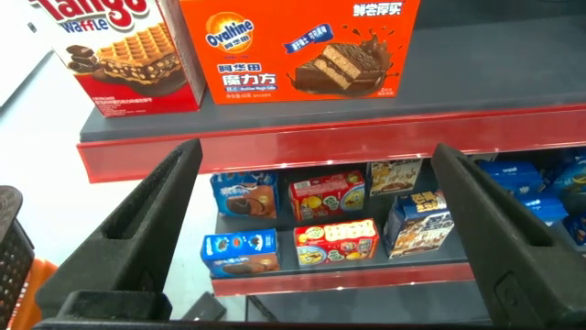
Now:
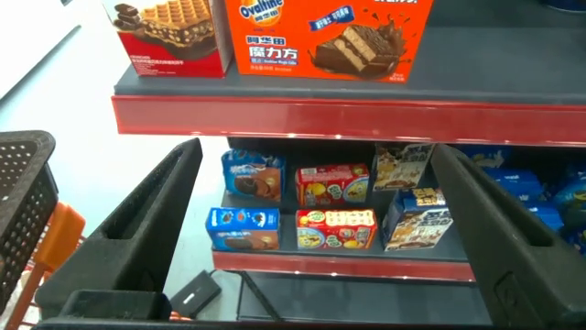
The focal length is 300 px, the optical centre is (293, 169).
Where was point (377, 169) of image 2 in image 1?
[372, 174]
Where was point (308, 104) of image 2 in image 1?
[293, 131]
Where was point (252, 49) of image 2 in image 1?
[225, 77]
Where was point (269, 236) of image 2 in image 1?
[268, 258]
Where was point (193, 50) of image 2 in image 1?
[161, 86]
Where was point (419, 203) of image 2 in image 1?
[420, 209]
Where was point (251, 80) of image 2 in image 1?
[228, 110]
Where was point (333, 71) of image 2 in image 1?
[316, 92]
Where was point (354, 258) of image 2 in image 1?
[359, 270]
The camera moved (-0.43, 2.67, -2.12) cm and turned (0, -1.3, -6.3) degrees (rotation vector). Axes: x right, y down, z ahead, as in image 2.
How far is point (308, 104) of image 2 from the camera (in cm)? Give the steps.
In image 1: (293, 131)
Lens distortion: small
With the camera's turn undone = (293, 131) rotated by (0, 1.3, 6.3) degrees = (304, 132)
Disparity in y = 132 − 104 = 28 px
Pixels from centre = 132 − 169 = -37 px
Depth = (focal length × move down − pixels from centre × move ahead) ÷ disparity = (300 × 2.67 − (-37) × (-2.12)) ÷ 28 = (801 − 78.44) ÷ 28 = 722.56 ÷ 28 = 25.8 cm
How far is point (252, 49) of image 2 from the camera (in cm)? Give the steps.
In image 1: (225, 77)
Lens distortion: small
With the camera's turn undone = (225, 77) rotated by (0, 1.3, 6.3) degrees = (243, 71)
Disparity in y = 71 − 49 = 22 px
Pixels from centre = 71 − 169 = -98 px
Depth = (focal length × move down − pixels from centre × move ahead) ÷ disparity = (300 × 2.67 − (-98) × (-2.12)) ÷ 22 = (801 − 207.76) ÷ 22 = 593.24 ÷ 22 = 27.0 cm
